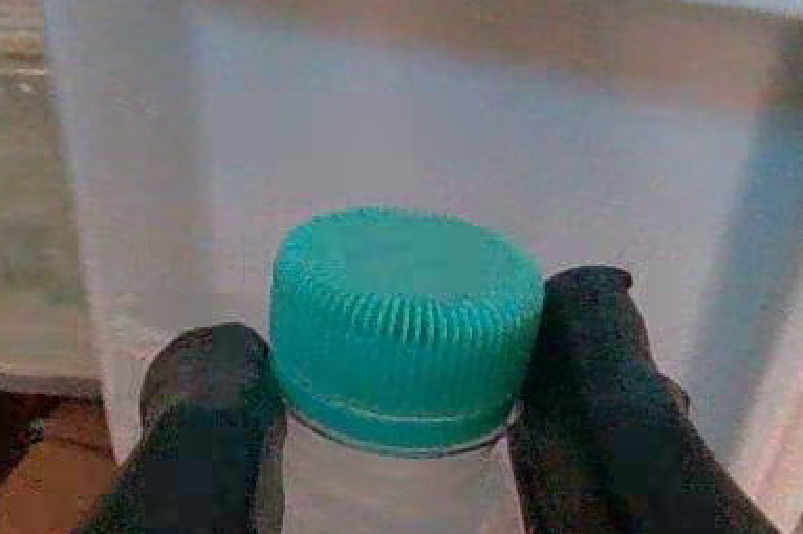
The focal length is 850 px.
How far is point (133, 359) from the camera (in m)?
0.466
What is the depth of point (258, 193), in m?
0.456
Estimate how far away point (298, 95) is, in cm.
40.5
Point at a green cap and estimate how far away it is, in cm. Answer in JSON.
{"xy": [403, 310], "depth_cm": 8.3}
